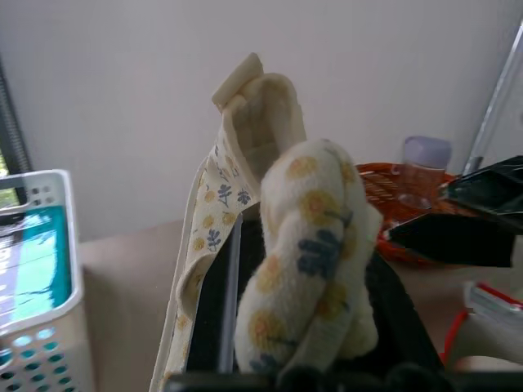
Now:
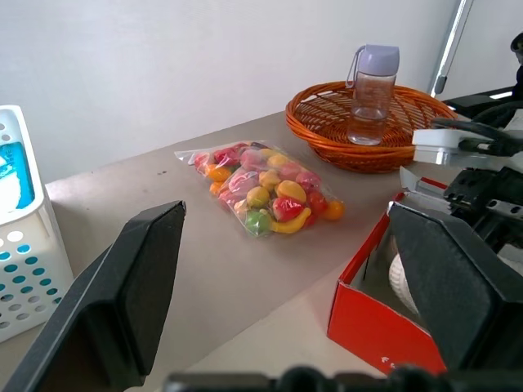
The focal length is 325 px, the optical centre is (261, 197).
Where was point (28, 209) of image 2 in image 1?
[64, 308]
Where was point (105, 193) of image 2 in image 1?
[135, 258]
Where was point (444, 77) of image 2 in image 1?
[480, 157]
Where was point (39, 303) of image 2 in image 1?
out of view
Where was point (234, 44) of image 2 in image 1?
hidden
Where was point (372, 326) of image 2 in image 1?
out of view
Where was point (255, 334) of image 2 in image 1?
out of view
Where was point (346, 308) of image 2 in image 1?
out of view
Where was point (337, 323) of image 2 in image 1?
out of view
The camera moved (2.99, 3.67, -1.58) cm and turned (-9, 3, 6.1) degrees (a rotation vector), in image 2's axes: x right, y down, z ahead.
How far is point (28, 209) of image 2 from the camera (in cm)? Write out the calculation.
Same point in image 1: (64, 308)
Lens distortion: small
Corrected for the turn = (64, 308) rotated by (9, -3, -6.1) degrees = (60, 277)
Shift in y = 277 - 209 = 68 px
Pixels from centre = 277 - 197 = 80 px
Depth = (focal length * move down - pixels from centre * move ahead) / shift = (325 * 3.67 - 80 * (-1.58)) / 68 = (1192.75 - (-126.4)) / 68 = 1319.15 / 68 = 19.4 cm
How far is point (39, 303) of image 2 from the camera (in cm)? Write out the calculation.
Same point in image 1: out of view, so can't triangulate
Depth: about 23.5 cm
